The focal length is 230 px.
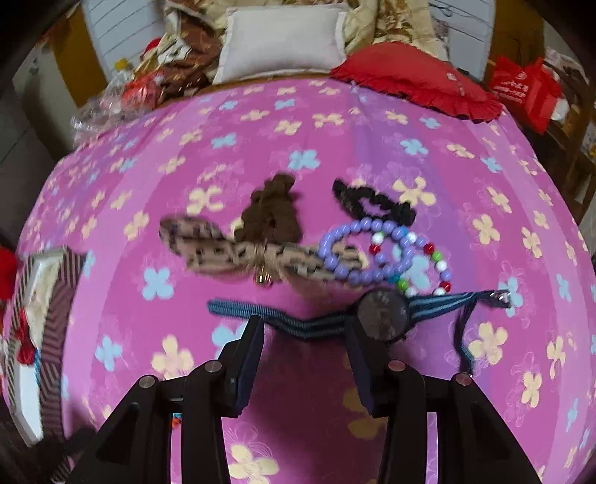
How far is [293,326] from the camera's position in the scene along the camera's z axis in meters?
0.149

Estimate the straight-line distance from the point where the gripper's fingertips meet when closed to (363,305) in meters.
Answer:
0.045

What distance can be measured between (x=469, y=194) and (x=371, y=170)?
0.121m

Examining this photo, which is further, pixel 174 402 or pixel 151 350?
pixel 151 350

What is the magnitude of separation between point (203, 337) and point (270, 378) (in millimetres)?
59

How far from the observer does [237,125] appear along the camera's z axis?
295mm

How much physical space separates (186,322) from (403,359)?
0.163 m

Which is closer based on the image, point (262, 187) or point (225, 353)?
point (225, 353)

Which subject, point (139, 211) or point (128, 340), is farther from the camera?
point (139, 211)

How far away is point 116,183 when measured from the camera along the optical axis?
0.895ft

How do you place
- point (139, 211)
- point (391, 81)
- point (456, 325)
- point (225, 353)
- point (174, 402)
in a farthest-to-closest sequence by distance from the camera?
1. point (391, 81)
2. point (139, 211)
3. point (456, 325)
4. point (225, 353)
5. point (174, 402)

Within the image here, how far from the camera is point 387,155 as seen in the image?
23.3 centimetres

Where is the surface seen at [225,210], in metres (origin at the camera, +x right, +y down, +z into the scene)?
(-0.072, -0.051, 0.210)

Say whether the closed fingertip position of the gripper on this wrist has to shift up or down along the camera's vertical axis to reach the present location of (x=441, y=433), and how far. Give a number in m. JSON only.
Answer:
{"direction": "down", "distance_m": 0.025}

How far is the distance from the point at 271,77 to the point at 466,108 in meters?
0.522

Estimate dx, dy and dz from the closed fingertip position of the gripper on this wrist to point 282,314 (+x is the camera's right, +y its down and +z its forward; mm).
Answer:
(-13, -1, 27)

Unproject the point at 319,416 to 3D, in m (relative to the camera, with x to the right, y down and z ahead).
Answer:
(0.012, 0.099, 0.125)

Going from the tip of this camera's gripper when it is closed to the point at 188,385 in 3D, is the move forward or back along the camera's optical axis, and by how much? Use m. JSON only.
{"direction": "back", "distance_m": 0.065}

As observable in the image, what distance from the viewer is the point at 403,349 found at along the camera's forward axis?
0.140 m

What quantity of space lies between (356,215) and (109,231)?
29.8 centimetres

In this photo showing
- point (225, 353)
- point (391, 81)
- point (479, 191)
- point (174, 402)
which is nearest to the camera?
point (174, 402)

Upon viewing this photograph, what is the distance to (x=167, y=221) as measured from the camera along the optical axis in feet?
0.406

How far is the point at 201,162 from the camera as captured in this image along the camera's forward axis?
0.256 meters

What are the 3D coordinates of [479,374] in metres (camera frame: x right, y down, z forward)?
(0.138, 0.085, 0.120)

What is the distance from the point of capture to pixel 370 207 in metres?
0.197

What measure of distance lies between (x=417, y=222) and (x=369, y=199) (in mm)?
49

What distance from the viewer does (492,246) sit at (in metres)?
0.168
